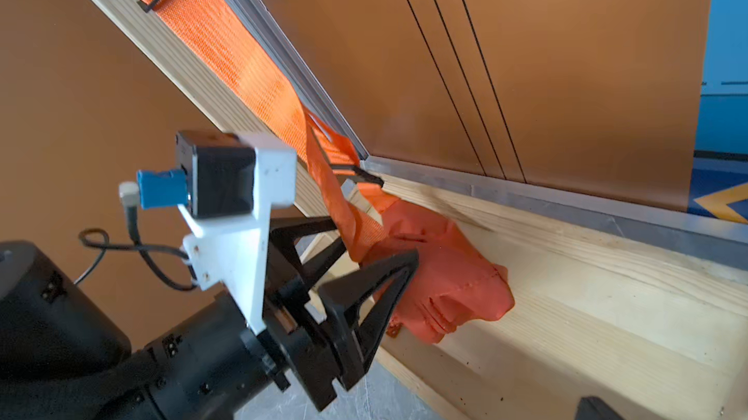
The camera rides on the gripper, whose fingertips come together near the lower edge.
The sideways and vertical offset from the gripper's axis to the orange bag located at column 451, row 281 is 3.3 centimeters right and 6.5 centimeters down.
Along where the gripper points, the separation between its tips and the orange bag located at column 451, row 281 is 14.7 centimeters.
